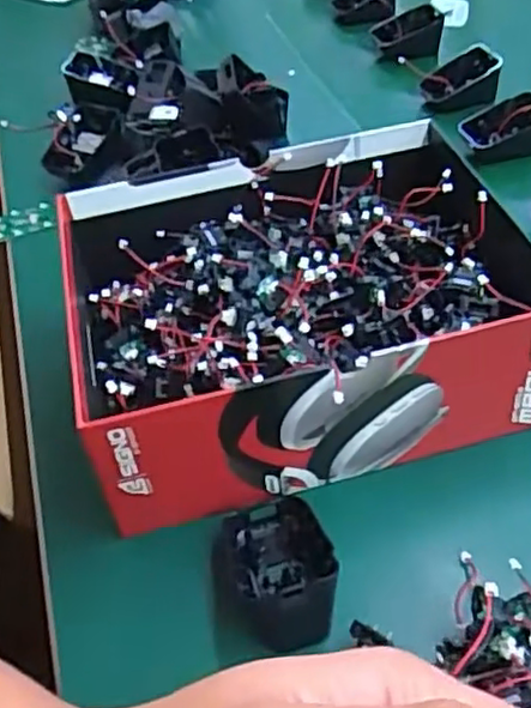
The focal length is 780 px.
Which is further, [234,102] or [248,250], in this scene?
[234,102]

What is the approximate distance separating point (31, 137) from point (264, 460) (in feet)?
1.438

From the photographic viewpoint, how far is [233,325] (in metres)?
0.405

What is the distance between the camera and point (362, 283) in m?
0.422

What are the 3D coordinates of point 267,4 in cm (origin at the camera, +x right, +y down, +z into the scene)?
(0.3, -38.8, 85.0)

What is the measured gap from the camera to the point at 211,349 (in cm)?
39.7

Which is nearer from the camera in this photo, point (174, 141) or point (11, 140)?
point (174, 141)

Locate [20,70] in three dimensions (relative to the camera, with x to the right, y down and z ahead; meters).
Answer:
(-0.317, -0.369, 1.013)

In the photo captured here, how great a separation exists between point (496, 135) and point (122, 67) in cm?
33.4

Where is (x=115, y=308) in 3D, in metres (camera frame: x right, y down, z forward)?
(-0.088, -0.027, 0.465)

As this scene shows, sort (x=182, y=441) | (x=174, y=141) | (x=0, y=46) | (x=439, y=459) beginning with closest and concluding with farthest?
(x=182, y=441), (x=439, y=459), (x=174, y=141), (x=0, y=46)

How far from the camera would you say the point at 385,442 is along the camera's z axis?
1.301ft

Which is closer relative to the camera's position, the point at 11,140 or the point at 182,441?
the point at 182,441

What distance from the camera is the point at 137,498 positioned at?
38.0 centimetres

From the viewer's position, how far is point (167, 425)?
1.147 feet

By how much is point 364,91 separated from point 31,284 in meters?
0.371

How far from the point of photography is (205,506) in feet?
1.294

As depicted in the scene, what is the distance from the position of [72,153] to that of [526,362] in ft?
1.350

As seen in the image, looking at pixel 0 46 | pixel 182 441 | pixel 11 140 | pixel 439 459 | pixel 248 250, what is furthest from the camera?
pixel 0 46

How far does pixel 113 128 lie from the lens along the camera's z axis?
2.033 feet

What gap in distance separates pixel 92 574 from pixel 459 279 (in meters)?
0.248

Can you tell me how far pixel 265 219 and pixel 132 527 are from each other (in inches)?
8.22

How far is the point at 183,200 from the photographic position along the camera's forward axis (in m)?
0.483
